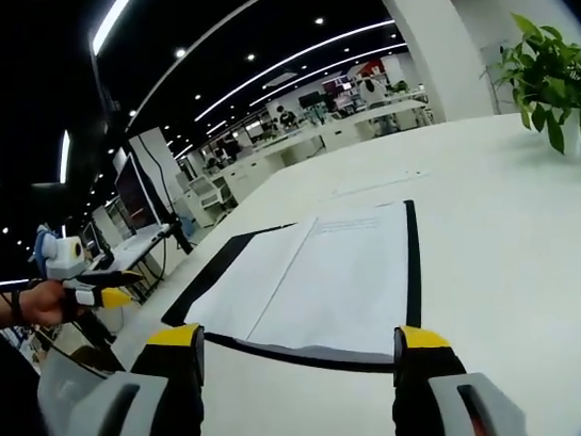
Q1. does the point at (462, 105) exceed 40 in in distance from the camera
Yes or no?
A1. yes

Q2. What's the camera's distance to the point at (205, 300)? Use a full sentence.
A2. The distance from the camera to the point at (205, 300) comes out to 15.3 in.

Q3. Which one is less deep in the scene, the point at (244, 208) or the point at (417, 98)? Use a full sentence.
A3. Depth-wise, of the point at (244, 208) and the point at (417, 98), the nearer is the point at (244, 208).

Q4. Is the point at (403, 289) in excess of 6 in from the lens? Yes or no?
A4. yes

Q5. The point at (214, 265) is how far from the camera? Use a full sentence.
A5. Measured from the camera, the point at (214, 265) is 20.6 in away.

